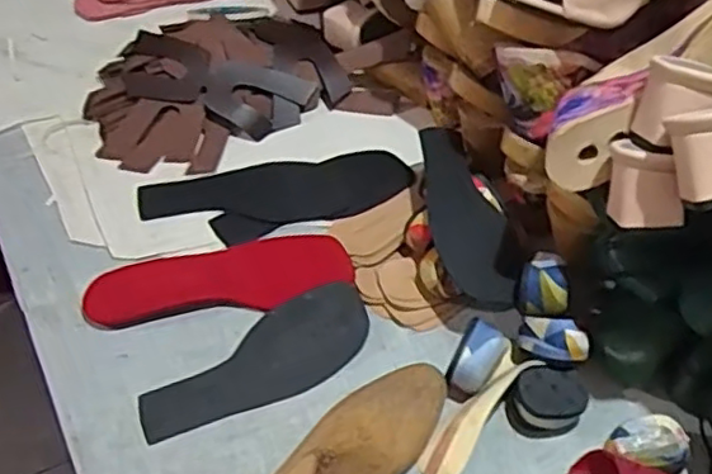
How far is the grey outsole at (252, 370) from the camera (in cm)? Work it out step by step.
Edge pixels: (142, 431), (365, 308)
Actual size ≈ 22.2 cm
Apparent size = √((365 − 142)² + (431 − 308)²) = 255 px
Focal length ≈ 760 px
Distance = focal length × actual size / apparent size = 760 × 22.2 / 255 = 66.2 cm
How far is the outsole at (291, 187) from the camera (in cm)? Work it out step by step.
Edge pixels: (138, 210), (413, 178)
Actual size ≈ 28.6 cm
Apparent size = √((413 − 138)² + (210 − 178)²) = 277 px
Distance = focal length × actual size / apparent size = 760 × 28.6 / 277 = 78.5 cm
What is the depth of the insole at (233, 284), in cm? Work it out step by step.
Edge pixels: (80, 307), (350, 258)
Actual size ≈ 25.3 cm
Apparent size = √((350 − 80)² + (307 − 258)²) = 274 px
Distance = focal length × actual size / apparent size = 760 × 25.3 / 274 = 70.2 cm
